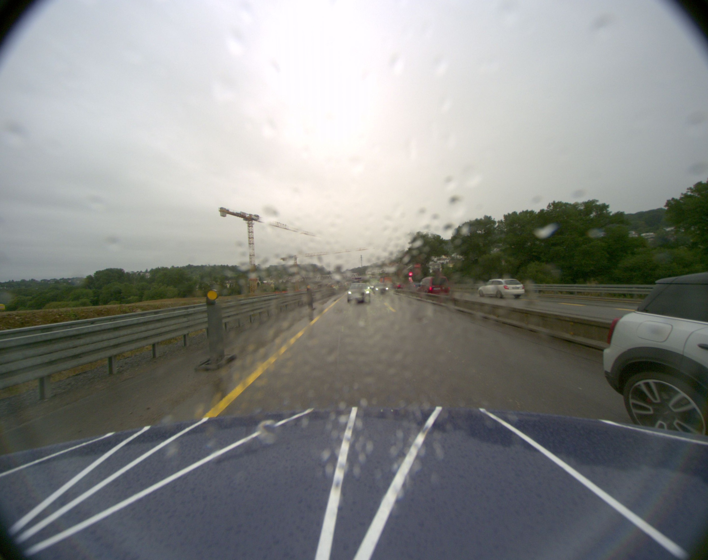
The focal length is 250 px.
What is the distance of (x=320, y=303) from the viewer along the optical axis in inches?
789

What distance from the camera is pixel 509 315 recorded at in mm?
7858

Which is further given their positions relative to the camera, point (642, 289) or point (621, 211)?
point (621, 211)

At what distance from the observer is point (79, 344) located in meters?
4.06

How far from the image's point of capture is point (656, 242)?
70.9m

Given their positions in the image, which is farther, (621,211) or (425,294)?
(621,211)

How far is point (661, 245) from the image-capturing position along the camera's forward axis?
233 ft

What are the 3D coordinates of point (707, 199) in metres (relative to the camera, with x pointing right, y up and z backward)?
(90.39, 21.27, -63.75)

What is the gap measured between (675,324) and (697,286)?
690 mm

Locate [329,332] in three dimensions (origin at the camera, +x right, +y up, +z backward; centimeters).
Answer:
(-86, -167, -832)

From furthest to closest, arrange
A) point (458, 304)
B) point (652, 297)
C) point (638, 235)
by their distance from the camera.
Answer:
point (638, 235)
point (458, 304)
point (652, 297)

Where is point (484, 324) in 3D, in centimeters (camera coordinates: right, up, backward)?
(455, -148, -877)

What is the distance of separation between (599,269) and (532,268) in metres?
23.8

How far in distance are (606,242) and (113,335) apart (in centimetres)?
9487

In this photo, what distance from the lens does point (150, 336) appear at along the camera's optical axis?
215 inches

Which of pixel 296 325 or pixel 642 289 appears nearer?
pixel 642 289

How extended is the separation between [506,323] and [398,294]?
20688mm

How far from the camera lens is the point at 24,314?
11.8 meters

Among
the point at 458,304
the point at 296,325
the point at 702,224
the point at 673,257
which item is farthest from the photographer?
the point at 702,224

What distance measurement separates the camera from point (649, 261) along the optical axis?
59.3 meters

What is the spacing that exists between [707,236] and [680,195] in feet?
41.4

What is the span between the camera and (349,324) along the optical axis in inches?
374

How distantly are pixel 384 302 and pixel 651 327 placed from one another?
16650mm
